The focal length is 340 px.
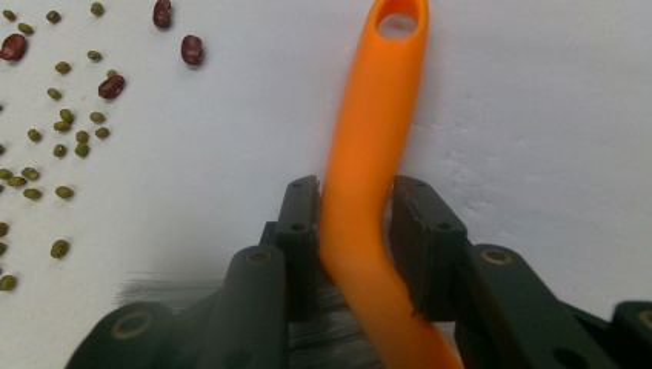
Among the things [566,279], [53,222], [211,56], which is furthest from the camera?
[211,56]

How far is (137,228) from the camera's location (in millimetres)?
114

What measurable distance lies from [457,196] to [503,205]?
0.014 m

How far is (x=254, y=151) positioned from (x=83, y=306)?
0.244 ft

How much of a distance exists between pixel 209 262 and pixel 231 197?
2.2cm

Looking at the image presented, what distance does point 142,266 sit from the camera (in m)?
0.109

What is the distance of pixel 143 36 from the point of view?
0.146m

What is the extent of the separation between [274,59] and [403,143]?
0.071 metres

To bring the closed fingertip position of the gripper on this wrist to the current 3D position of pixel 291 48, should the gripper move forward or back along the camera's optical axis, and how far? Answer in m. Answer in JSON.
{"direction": "forward", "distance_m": 0.024}

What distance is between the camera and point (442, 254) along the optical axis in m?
0.069

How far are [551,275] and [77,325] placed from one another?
14.6 centimetres

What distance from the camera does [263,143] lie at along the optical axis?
0.399 feet

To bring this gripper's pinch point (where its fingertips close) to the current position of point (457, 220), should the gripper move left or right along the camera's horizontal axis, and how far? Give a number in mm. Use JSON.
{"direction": "right", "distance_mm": 19}

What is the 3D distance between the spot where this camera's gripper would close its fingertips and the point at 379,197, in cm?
2.5

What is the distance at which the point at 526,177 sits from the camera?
0.109 metres

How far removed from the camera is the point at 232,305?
5.4cm

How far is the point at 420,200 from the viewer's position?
80mm

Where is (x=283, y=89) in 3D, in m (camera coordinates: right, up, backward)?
(-0.016, 0.036, -0.129)

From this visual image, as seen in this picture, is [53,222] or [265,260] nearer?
[265,260]

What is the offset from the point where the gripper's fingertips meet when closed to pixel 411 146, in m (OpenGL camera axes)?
(0.021, 0.019, -0.004)

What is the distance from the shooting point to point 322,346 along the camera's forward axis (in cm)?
8.1

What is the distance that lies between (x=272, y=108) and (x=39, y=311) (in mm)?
103

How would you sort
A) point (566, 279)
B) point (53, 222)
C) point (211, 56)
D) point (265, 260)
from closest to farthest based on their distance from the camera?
point (265, 260) → point (566, 279) → point (53, 222) → point (211, 56)

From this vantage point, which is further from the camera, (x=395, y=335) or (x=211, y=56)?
(x=211, y=56)

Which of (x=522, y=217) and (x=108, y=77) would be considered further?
(x=108, y=77)

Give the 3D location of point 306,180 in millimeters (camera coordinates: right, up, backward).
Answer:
(-5, 1, -95)

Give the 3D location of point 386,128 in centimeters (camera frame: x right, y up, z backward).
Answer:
(1.7, 1.5, -9.0)
